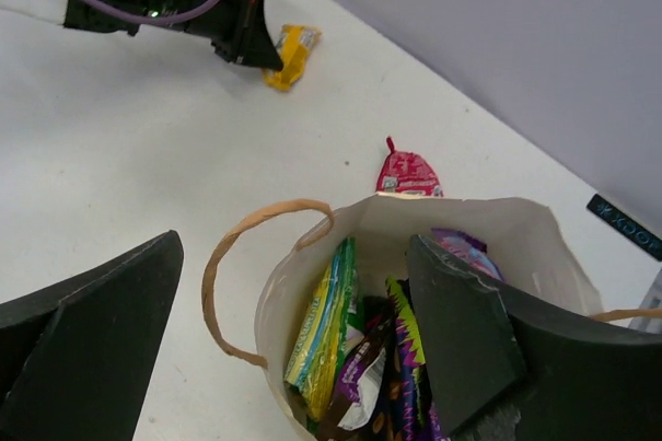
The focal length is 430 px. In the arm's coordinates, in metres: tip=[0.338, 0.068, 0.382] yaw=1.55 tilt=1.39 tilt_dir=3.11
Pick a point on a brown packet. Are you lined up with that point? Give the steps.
Brown packet: pixel (361, 379)
Where the gripper would land if it went straight down: (281, 370)
Error right in the picture ~ 0.056 m
Error up in the picture ~ -0.025 m
Picture right, in the arm's axes = (cos(yaw), sin(yaw)) = (cos(1.55), sin(1.55)) = (0.021, 1.000)
Picture up, in the arm's axes = (-sin(yaw), cos(yaw)) = (-1.000, 0.021)
Move = error right * picture right + error up * picture up = 0.056 * (0.021, 1.000) + (-0.025) * (-1.000, 0.021) = (0.026, 0.055) m
Goal = tip + move = (0.338, 0.068) + (0.026, 0.055) = (0.364, 0.123) m
Distance to move = sqrt(0.026**2 + 0.055**2) = 0.061 m
Lined up (within 0.02 m)? 0.061 >= 0.02, so no
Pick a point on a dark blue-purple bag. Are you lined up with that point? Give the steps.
Dark blue-purple bag: pixel (405, 392)
Where the gripper would land if it went straight down: (281, 370)
Error right in the picture ~ 0.084 m
Error up in the picture ~ -0.034 m
Picture right, in the arm's axes = (cos(yaw), sin(yaw)) = (cos(1.55), sin(1.55)) = (0.021, 1.000)
Picture up, in the arm's axes = (-sin(yaw), cos(yaw)) = (-1.000, 0.021)
Move = error right * picture right + error up * picture up = 0.084 * (0.021, 1.000) + (-0.034) * (-1.000, 0.021) = (0.036, 0.083) m
Goal = tip + move = (0.338, 0.068) + (0.036, 0.083) = (0.374, 0.151) m
Distance to move = sqrt(0.036**2 + 0.083**2) = 0.090 m
Lined up (within 0.02 m)? 0.090 >= 0.02, so no
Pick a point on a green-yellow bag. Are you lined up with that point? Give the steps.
Green-yellow bag: pixel (328, 327)
Where the gripper would land if it went straight down: (281, 370)
Error right in the picture ~ 0.032 m
Error up in the picture ~ 0.010 m
Picture right, in the arm's axes = (cos(yaw), sin(yaw)) = (cos(1.55), sin(1.55)) = (0.021, 1.000)
Picture up, in the arm's axes = (-sin(yaw), cos(yaw)) = (-1.000, 0.021)
Move = error right * picture right + error up * picture up = 0.032 * (0.021, 1.000) + 0.010 * (-1.000, 0.021) = (-0.009, 0.032) m
Goal = tip + move = (0.338, 0.068) + (-0.009, 0.032) = (0.329, 0.100) m
Distance to move = sqrt((-0.009)**2 + 0.032**2) = 0.033 m
Lined up (within 0.02 m)? 0.033 >= 0.02, so no
